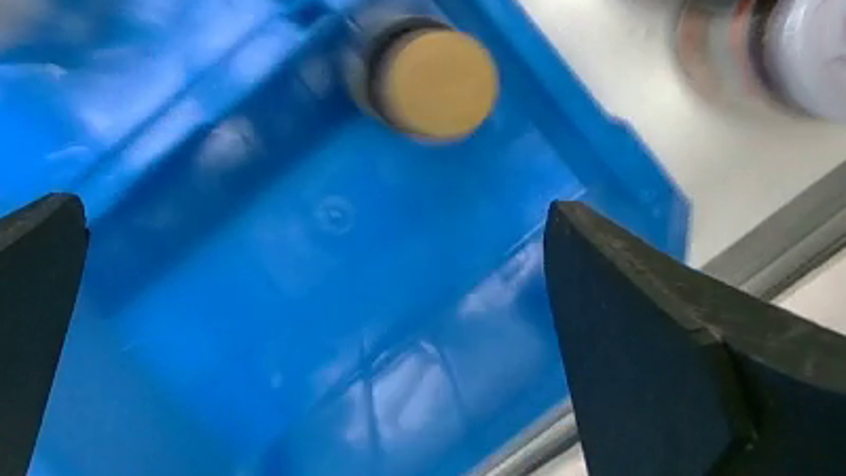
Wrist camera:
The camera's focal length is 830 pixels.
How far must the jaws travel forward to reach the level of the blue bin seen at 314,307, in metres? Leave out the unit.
0.096
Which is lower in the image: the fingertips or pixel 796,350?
pixel 796,350
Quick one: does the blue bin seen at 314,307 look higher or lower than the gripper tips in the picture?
lower
